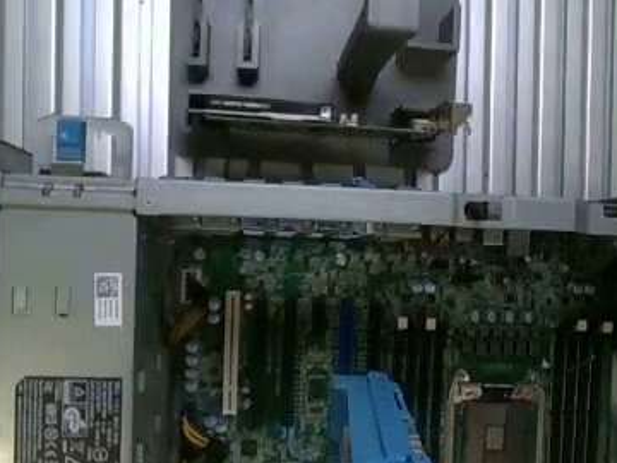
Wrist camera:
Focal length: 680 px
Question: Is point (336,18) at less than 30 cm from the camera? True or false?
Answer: False.

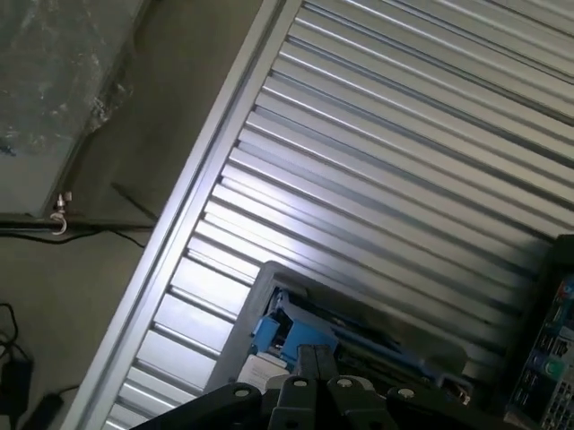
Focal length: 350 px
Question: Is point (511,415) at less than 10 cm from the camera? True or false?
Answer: False.

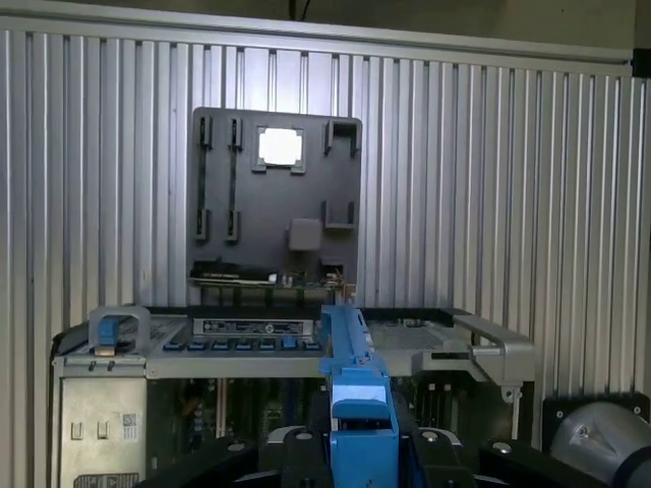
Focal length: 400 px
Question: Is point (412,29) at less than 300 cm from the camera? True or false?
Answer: True.

